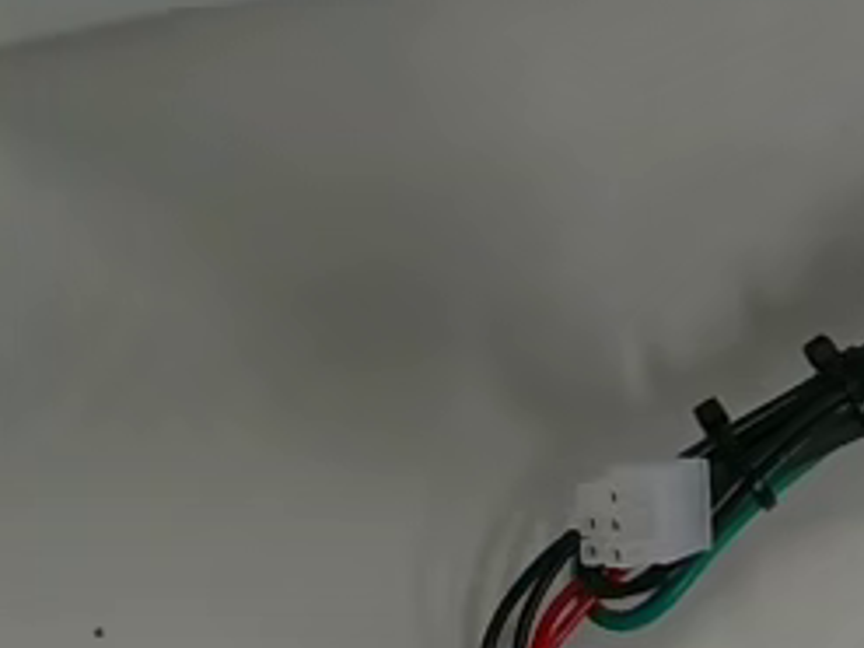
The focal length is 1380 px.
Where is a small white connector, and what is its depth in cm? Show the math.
Location: (648, 513)
Edges: (634, 462), (647, 570)
Size in pixels = √((647 − 634)² + (570 − 462)²) = 109 px
True size ≈ 1.6 cm
Depth = focal length × true size ÷ size in pixels = 1380 × 1.6 ÷ 109 = 20.3 cm
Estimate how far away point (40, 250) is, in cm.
24.4
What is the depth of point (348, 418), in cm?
24.0
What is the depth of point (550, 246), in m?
0.243
